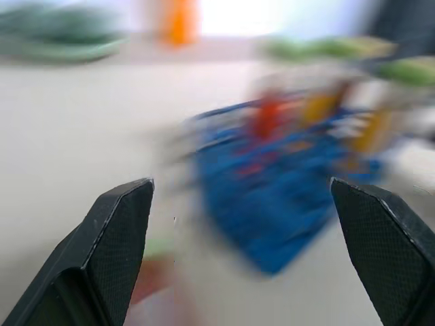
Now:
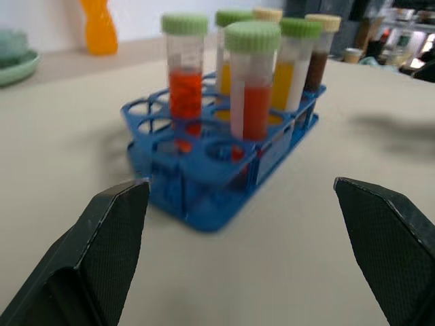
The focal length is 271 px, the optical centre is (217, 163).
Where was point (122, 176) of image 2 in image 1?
[179, 185]
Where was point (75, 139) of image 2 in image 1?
[140, 131]
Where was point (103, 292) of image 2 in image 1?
on the gripper
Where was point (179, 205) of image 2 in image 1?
[232, 235]
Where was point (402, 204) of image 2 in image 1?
on the gripper
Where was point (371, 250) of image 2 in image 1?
on the gripper
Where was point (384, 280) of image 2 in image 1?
on the gripper
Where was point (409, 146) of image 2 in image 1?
out of view
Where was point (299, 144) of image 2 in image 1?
hidden
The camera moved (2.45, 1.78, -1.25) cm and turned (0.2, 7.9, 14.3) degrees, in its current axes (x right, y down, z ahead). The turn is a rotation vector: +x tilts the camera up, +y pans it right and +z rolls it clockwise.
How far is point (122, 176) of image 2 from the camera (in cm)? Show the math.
Same point in image 1: (179, 185)
Lens distortion: small
With the camera's turn undone = (179, 185) rotated by (-0.2, -7.9, -14.3) degrees = (147, 200)
Shift in x = 147 - 122 = 25 px
Pixels from centre = 147 - 217 = -70 px
Depth = (focal length * move right - pixels from centre * move ahead) / shift = (271 * 2.45 - (-70) * (-1.25)) / 25 = (663.95 - 87.5) / 25 = 576.45 / 25 = 23.1 cm
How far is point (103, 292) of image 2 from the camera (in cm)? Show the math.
Same point in image 1: it moves with the camera, so can't triangulate
Depth by eye ~ 6.4 cm
